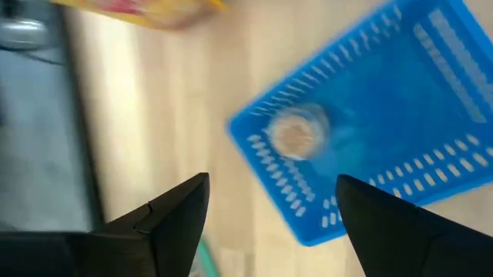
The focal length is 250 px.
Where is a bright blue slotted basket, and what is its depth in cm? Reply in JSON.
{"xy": [397, 80], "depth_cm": 18.8}
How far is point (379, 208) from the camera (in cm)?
7.6
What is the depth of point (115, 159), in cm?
34.2
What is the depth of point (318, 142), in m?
0.171
